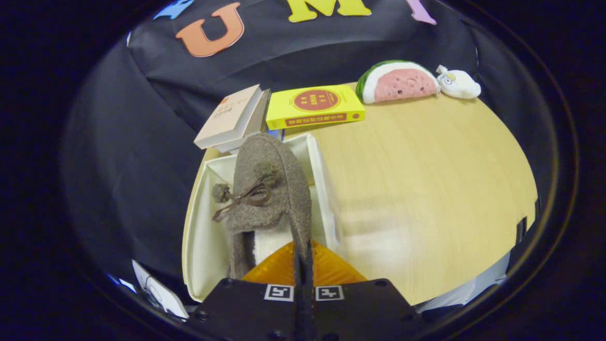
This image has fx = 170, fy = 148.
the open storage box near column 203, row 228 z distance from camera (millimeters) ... 196
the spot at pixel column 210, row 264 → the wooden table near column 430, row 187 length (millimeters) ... 426
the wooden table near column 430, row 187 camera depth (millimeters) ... 267
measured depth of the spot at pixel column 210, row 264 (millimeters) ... 175
